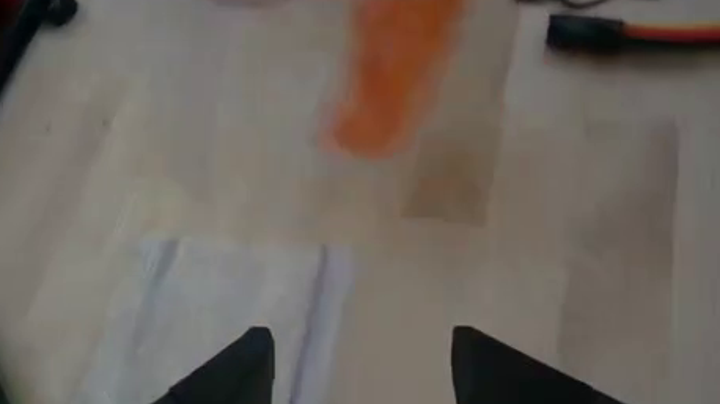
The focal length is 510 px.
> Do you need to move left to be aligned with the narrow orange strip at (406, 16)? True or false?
false
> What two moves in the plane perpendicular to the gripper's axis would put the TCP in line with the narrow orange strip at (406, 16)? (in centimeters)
4.7 cm to the right and 9.6 cm up
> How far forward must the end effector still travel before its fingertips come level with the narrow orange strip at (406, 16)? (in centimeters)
28.6 cm
